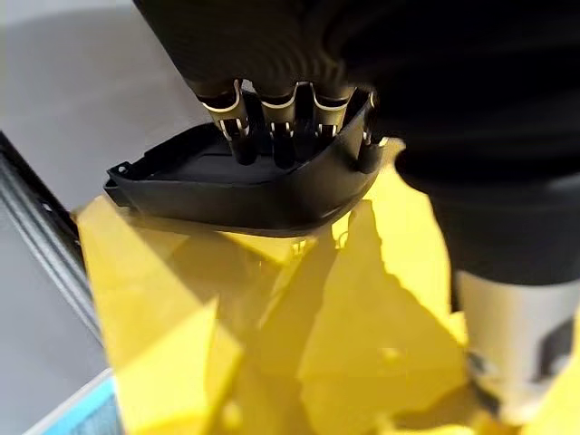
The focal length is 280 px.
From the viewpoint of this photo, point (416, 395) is 9.3 cm away.
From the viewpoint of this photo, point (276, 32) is 6.4 cm away.
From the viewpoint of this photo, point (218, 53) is 8.0 cm away.
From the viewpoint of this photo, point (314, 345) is 12.0 cm away.
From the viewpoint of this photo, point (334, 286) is 14.4 cm away.
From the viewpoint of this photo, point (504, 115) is 4.4 cm away.
